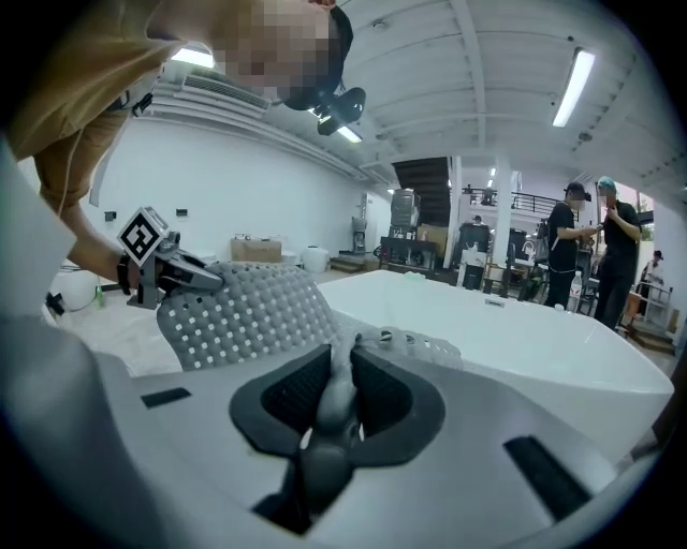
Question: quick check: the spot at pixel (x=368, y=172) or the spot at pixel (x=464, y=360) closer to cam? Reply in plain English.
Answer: It looks like the spot at pixel (x=464, y=360) is nearer.

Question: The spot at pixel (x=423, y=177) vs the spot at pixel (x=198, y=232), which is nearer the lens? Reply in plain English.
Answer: It's the spot at pixel (x=198, y=232).

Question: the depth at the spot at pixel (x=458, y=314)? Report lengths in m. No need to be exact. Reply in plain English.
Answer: The depth is 0.5 m.

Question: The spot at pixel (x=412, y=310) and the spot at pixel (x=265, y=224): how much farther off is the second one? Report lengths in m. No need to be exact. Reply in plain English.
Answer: About 2.3 m.

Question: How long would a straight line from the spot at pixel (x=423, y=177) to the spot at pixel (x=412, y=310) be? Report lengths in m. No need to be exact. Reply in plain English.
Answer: The distance is about 4.0 m.

